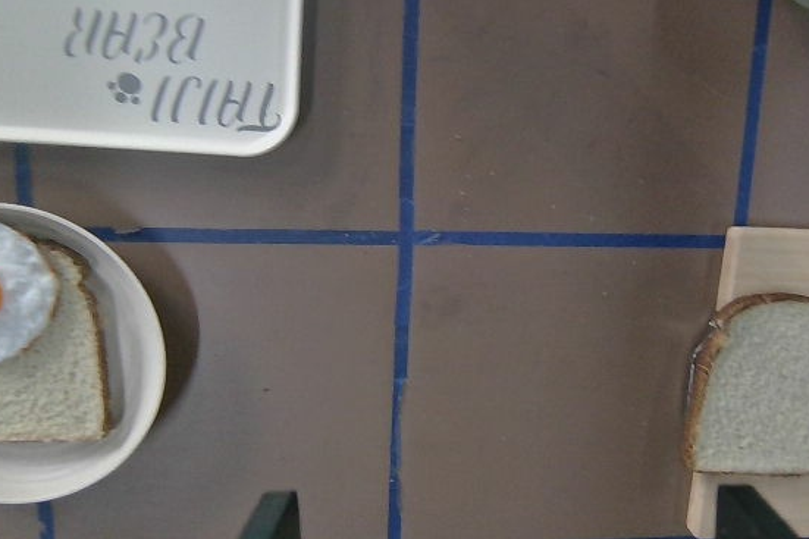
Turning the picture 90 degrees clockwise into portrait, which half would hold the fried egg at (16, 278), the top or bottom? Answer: top
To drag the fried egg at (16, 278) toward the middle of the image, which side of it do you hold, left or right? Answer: right
